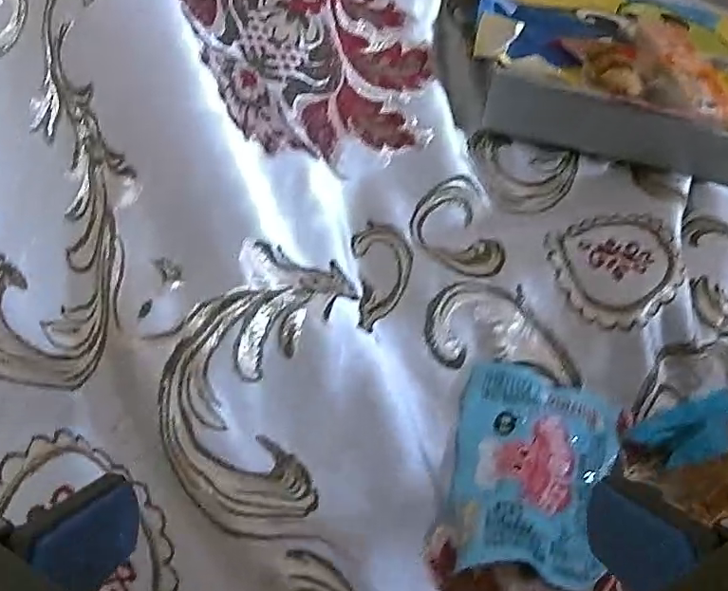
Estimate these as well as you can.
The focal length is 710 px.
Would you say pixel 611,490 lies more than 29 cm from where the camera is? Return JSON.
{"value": false}

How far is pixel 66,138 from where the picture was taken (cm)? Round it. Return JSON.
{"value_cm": 25}

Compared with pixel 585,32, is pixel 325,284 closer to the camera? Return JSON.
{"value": true}

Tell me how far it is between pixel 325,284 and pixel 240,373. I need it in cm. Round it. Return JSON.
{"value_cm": 5}

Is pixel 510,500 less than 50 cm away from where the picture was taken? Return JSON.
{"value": true}

